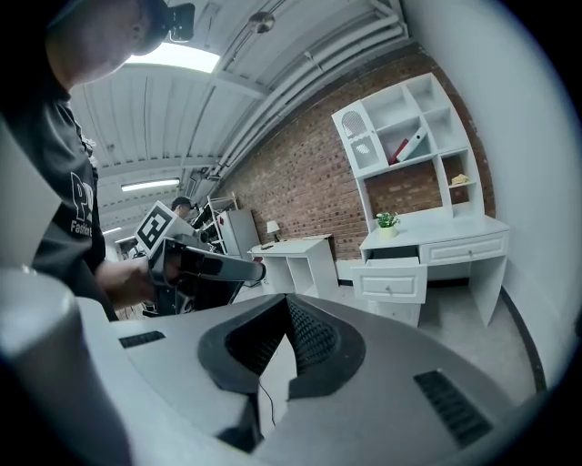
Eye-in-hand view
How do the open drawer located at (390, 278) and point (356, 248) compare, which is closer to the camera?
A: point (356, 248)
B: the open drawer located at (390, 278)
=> B: the open drawer located at (390, 278)
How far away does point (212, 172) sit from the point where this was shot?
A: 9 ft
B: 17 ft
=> A: 9 ft
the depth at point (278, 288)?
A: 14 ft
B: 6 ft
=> B: 6 ft
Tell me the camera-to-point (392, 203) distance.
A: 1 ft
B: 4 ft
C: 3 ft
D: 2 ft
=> B: 4 ft
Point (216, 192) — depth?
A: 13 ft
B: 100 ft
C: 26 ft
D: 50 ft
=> A: 13 ft
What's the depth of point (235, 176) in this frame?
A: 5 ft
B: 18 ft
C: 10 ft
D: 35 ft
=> C: 10 ft
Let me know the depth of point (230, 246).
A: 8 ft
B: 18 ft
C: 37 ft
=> A: 8 ft
